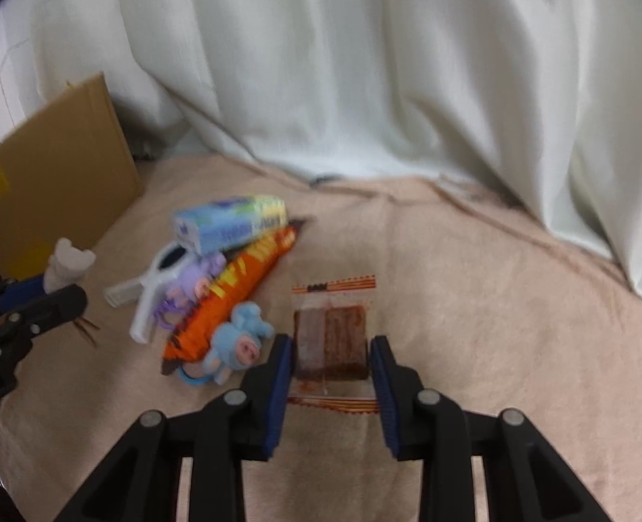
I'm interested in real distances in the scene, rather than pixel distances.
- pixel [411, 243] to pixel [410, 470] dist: 15.1 cm
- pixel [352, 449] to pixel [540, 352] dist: 12.8 cm
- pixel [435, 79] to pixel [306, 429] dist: 24.9 cm
